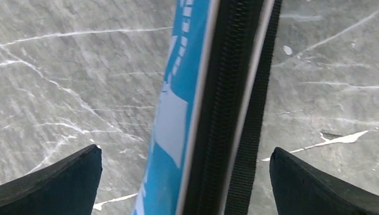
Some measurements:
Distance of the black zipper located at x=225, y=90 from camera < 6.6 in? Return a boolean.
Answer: True
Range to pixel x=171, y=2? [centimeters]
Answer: It's 24.2 cm away.
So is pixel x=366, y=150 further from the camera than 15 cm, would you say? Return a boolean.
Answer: True
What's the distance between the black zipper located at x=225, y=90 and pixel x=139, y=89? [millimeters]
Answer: About 194 mm, straight-line.
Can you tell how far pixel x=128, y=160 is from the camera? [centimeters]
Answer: I'd say 31.7 cm.
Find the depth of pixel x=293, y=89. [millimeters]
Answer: It's 229 mm away.
